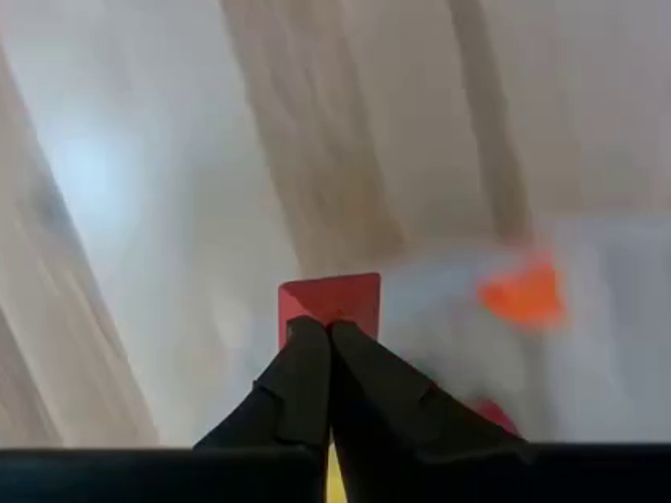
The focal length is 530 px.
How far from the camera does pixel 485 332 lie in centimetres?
25.8

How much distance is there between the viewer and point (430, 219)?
23.9 centimetres

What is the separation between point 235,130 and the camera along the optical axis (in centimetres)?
21.4

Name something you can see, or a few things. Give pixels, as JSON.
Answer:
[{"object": "clear plastic tray", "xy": [658, 309]}, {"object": "small red cube-like plastic block", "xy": [330, 301]}]

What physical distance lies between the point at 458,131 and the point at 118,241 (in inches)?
6.02

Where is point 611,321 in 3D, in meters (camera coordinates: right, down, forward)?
(0.132, 0.034, 0.268)

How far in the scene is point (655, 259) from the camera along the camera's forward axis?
0.867 ft

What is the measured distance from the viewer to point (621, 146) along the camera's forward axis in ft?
0.81

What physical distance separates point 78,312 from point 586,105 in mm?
239

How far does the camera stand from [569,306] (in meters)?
0.26

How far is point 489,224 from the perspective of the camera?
244 millimetres

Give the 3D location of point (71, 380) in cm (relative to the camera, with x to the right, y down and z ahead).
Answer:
(-12.0, 5.9, 22.5)

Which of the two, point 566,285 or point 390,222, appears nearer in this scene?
point 390,222

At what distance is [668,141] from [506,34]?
0.09 m

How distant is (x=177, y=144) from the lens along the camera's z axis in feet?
0.69

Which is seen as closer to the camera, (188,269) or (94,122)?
(94,122)

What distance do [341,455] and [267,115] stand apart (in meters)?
0.16

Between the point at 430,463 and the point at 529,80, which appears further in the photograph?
the point at 529,80
